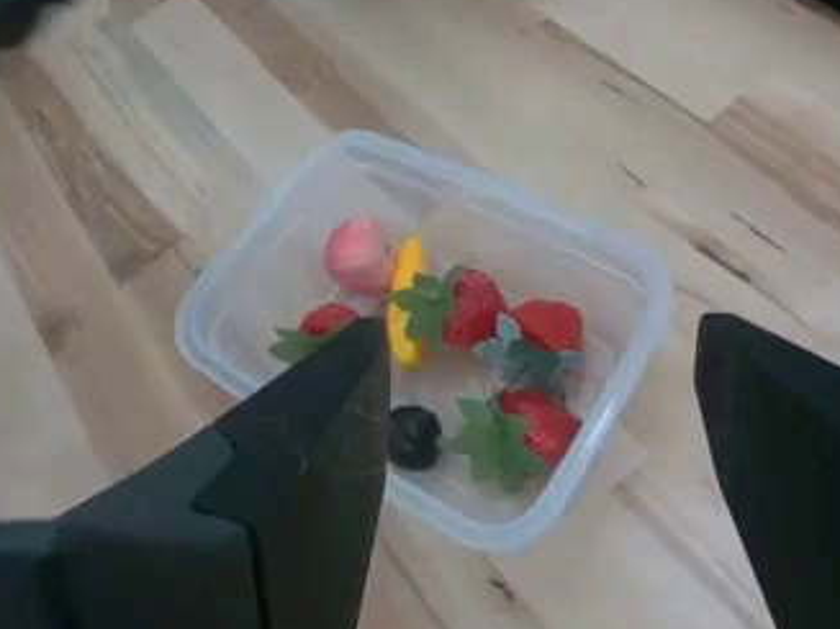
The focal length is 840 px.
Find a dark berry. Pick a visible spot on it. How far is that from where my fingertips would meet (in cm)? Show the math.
Where the fingertips would meet: pixel (546, 345), depth: about 10.9 cm
Dark berry: pixel (414, 435), depth: about 32.1 cm
Ahead = object depth - fingertip depth = 32.1 - 10.9 = 21.2 cm
Right of the fingertips: about -3.0 cm
Down from the fingertips: about 7.1 cm
Total distance = sqrt(ahead^2 + right^2 + down^2) = sqrt(21.2^2 + (-3.0)^2 + 7.1^2) = 22.6 cm
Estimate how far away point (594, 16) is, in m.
0.452
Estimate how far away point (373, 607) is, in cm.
30.4
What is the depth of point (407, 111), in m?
0.441
